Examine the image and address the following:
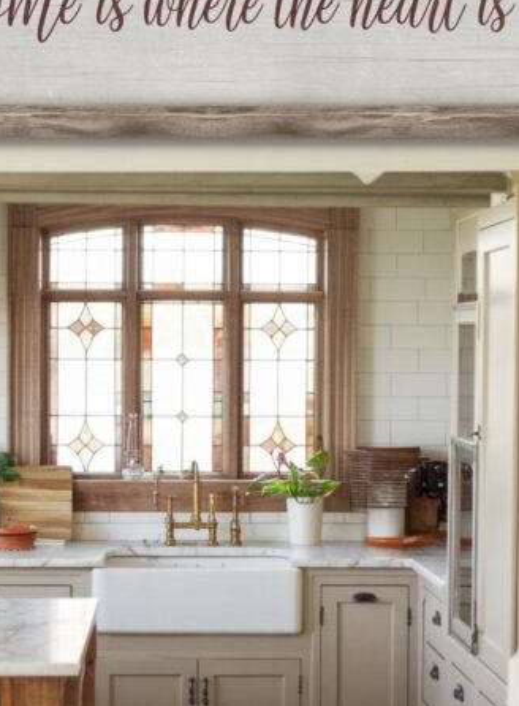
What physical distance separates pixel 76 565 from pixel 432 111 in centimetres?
449

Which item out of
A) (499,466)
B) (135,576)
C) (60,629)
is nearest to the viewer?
(60,629)

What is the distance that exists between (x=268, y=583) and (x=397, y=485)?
92 centimetres

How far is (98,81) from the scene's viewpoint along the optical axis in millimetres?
2184

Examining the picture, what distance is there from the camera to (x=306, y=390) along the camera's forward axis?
7291mm

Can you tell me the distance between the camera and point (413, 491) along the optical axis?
7.09 meters

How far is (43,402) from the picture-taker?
7150 mm

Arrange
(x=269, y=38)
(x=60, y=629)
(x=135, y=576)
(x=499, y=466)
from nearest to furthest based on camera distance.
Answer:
(x=269, y=38) → (x=60, y=629) → (x=499, y=466) → (x=135, y=576)

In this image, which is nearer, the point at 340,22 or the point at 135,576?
the point at 340,22

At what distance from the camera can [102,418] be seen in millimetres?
7228

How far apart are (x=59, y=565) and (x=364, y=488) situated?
162 centimetres

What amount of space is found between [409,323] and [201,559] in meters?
1.60

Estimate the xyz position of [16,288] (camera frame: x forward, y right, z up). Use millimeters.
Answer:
(7049, -1213, 320)

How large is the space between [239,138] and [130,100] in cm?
18

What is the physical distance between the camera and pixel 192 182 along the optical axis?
10.2ft

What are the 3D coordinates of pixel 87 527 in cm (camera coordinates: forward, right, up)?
(708, -86, -88)

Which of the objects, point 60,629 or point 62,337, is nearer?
point 60,629

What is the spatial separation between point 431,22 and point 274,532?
5.16 metres

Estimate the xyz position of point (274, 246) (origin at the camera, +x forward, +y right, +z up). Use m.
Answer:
(7.26, 0.08, 0.54)

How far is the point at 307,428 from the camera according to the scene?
730 cm

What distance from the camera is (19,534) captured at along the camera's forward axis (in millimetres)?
6573

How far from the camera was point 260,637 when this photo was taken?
643 cm
